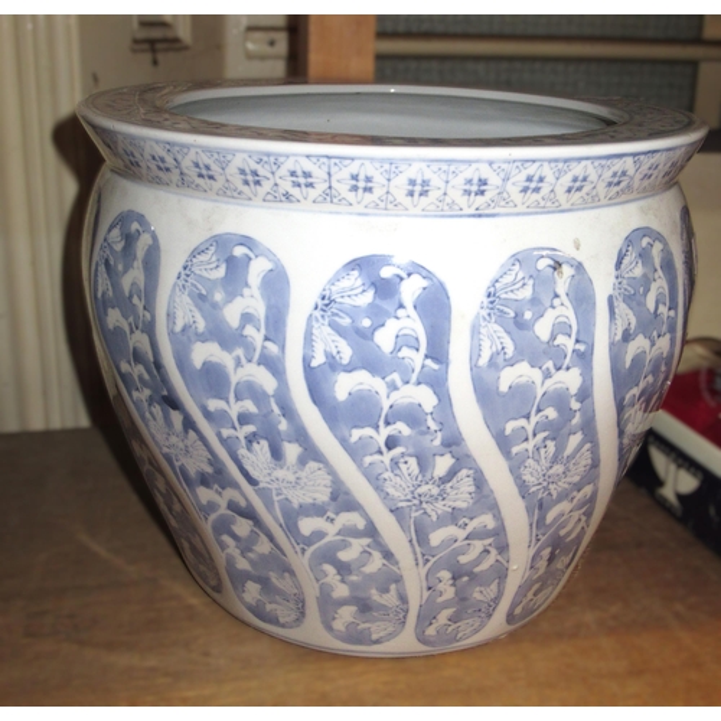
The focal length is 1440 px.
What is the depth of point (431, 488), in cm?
82.8
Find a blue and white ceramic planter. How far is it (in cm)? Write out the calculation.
Location: (387, 339)
Opposite edges: (97, 322), (677, 361)
Apparent size = √((677 − 97)² + (361 − 322)²) = 581 px
Physical size ≈ 33.0 cm
Depth = focal length × physical size / apparent size = 1440 × 33.0 / 581 = 81.8 cm
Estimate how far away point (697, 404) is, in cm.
116.0
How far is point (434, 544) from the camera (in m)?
0.860
